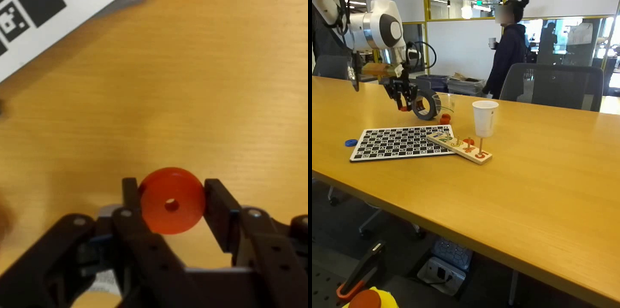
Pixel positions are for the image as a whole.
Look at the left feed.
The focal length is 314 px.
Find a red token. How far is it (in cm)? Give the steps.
Location: (172, 188)
Endpoints: (169, 167), (176, 233)
Span in pixels = sqrt((176 - 169)^2 + (233 - 167)^2) = 66 px
Real span ≈ 3.6 cm
Distance from the camera = focal length * real span / span in pixels = 314 * 3.6 / 66 = 17.1 cm
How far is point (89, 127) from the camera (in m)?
0.213
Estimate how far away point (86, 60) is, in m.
0.195
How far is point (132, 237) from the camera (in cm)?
10.4
